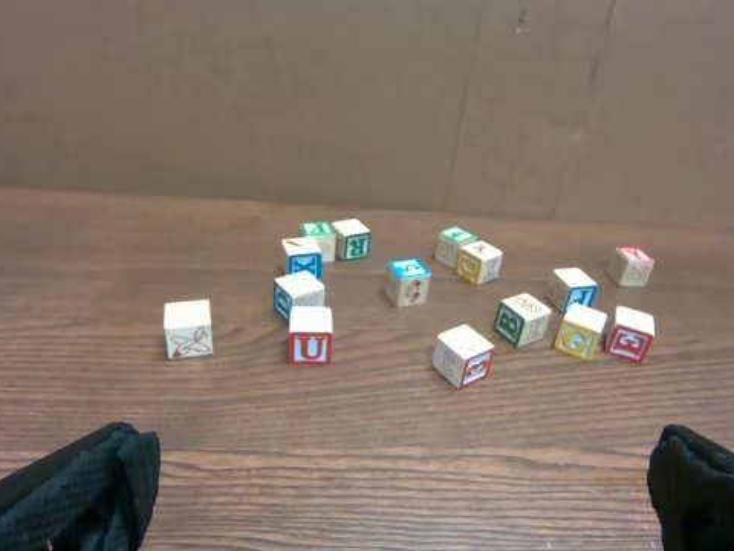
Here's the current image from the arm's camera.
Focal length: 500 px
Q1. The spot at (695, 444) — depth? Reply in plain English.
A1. Seen from the camera, the spot at (695, 444) lies at a depth of 8.0 cm.

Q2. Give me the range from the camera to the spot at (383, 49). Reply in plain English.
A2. The z-distance from the camera to the spot at (383, 49) is 54.4 cm.

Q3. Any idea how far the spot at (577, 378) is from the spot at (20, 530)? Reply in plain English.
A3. The vector from the spot at (577, 378) to the spot at (20, 530) has a length of 37.5 cm.

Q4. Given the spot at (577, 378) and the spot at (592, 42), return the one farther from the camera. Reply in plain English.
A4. Ranking the spot at (577, 378) and the spot at (592, 42) by depth, the farther comes out as the spot at (592, 42).

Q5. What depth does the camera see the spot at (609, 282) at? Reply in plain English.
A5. Measured from the camera, the spot at (609, 282) is 51.0 cm away.

